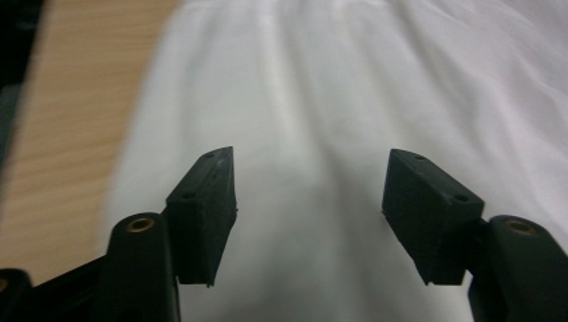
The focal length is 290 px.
Of the two, pixel column 150, row 136 and pixel column 228, row 34, the farther is pixel column 228, row 34.
Of the two, pixel column 181, row 40 and pixel column 310, row 277, the farther is pixel column 181, row 40.
Of the two, pixel column 339, row 81 and pixel column 105, row 230, the farther is pixel column 339, row 81.
The vector from pixel column 181, row 40 to pixel column 310, row 277 has a length of eighteen centimetres.
The range from the camera to pixel column 249, row 285 is thirteen centimetres.
